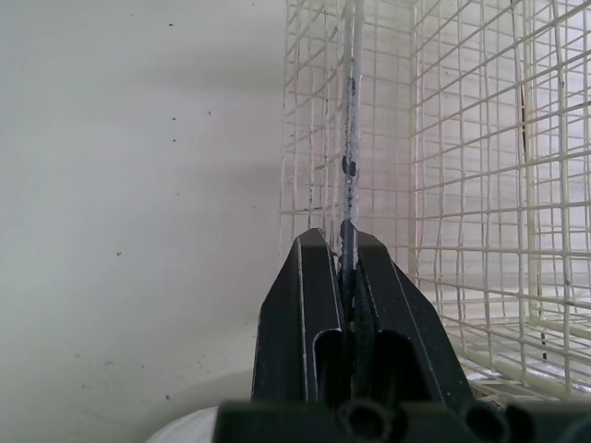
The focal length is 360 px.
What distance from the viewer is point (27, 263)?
0.447ft

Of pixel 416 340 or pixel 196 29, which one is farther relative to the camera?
pixel 196 29

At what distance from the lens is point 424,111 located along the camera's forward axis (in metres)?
0.19

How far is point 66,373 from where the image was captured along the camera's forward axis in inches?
5.45

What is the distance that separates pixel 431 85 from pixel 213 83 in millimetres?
114

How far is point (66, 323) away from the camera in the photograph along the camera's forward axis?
0.14 m

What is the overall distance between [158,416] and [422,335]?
0.13 metres

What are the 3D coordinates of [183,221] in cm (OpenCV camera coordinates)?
(-4.7, 0.0, 15.3)

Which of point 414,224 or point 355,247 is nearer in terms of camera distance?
point 355,247

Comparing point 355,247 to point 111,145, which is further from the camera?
point 111,145

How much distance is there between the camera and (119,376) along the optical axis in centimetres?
14.4

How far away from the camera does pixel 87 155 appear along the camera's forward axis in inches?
5.64

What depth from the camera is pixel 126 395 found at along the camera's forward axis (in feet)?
0.47

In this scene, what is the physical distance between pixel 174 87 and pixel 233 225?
0.211ft

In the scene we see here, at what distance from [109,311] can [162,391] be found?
0.04m

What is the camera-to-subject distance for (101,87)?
14.5cm

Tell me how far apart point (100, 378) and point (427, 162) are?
17.8 cm

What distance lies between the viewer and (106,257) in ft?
0.47

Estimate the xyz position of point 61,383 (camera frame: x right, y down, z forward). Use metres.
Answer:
(-0.090, 0.063, 0.138)

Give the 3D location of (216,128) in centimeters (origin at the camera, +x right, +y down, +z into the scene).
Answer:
(-3.4, -4.1, 15.8)

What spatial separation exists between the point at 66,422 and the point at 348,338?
0.435 feet
